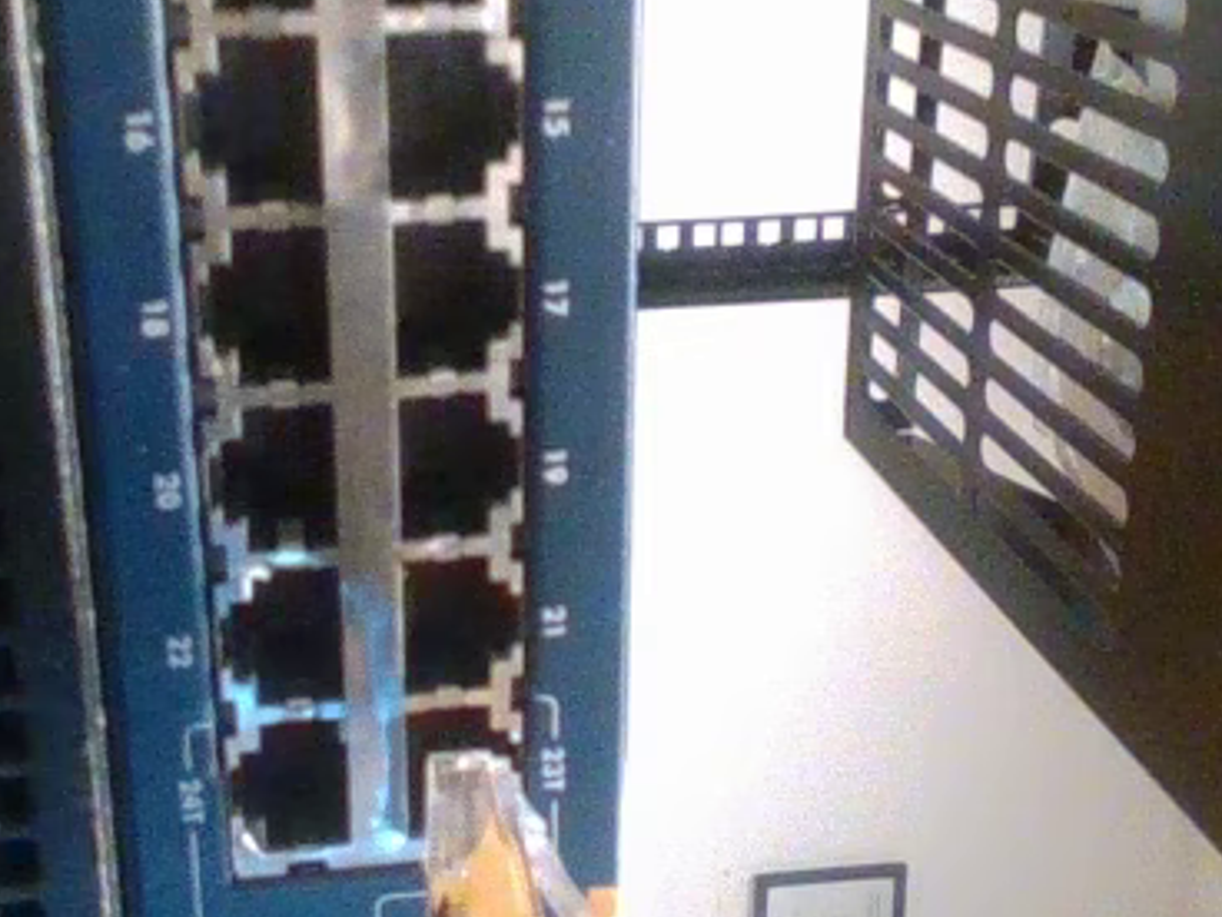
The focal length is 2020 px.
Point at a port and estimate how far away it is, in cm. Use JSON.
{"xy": [456, 290], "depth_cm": 15.8}
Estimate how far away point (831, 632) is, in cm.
456.8
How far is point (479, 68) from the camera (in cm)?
15.2
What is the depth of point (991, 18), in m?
0.50
